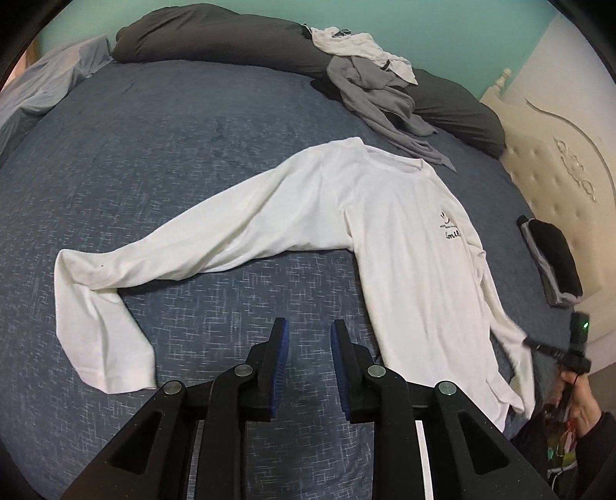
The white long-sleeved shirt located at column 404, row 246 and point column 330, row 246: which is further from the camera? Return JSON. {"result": "white long-sleeved shirt located at column 404, row 246"}
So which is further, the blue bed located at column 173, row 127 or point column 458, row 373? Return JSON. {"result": "blue bed located at column 173, row 127"}
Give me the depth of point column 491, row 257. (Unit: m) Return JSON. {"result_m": 0.466}
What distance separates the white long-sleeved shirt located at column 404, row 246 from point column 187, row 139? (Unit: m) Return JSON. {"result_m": 0.397}
